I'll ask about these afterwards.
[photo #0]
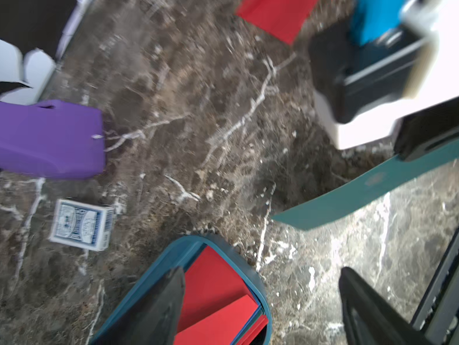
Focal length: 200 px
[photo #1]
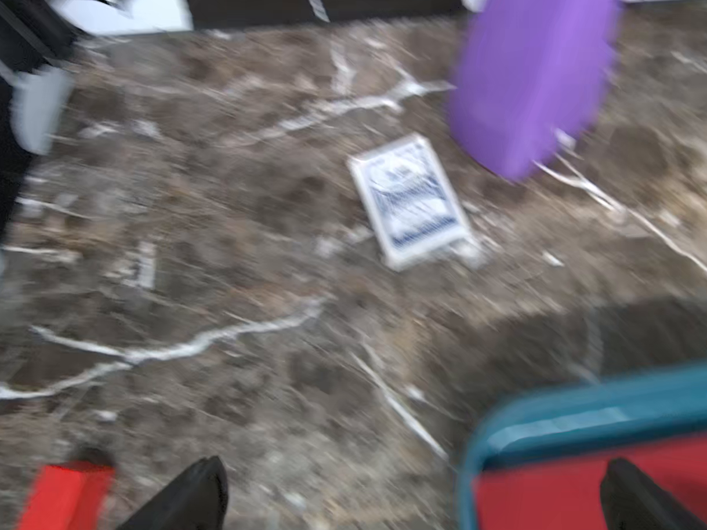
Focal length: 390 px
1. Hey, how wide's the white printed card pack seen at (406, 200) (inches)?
About 3 inches.
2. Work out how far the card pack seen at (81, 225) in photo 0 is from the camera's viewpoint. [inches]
The depth is 13 inches.
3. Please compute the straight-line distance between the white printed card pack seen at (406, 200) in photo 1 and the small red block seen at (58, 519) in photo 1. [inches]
Roughly 12 inches in a straight line.
